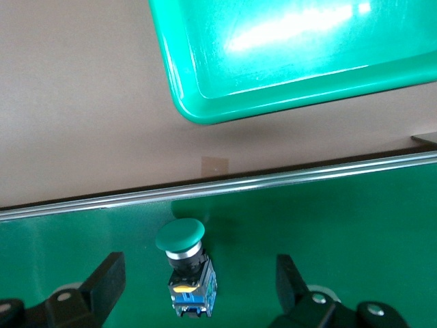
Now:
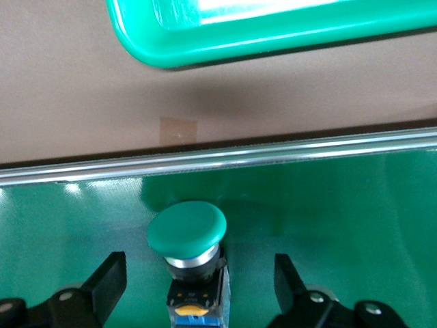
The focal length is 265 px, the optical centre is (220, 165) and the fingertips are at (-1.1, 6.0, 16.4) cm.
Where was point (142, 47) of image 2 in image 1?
[191, 112]
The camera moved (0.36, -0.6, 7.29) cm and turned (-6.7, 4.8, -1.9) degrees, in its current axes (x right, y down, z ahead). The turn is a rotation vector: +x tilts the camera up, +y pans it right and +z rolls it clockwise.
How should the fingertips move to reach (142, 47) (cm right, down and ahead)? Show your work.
Same point in image 1: (191, 112)
Lens distortion: small
With the camera's turn undone = (191, 112) rotated by (6.7, -4.8, 1.9) degrees = (169, 77)
Shift in y = 77 - 47 = 30 px
Pixels from centre = 77 - 165 = -88 px
Depth = (focal length × move down - pixels from centre × move ahead) / shift = (265 × (-0.6) - (-88) × 7.29) / 30 = (-159 - (-641.52)) / 30 = 482.52 / 30 = 16.1 cm
Right of the camera = (x - centre x) × depth / focal length = (142 - 220) × 16.1 / 265 = -4.7 cm
Down from the camera = (y - centre y) × depth / focal length = (47 - 165) × 16.1 / 265 = -7.2 cm
From the fingertips = (right, down, depth) - fingertips = (-4.7, -7.2, 16.1) - (-1.1, 6.0, 16.4) = (-3.6, -13.2, -0.3) cm
Would closing now pinch that exact spot? no
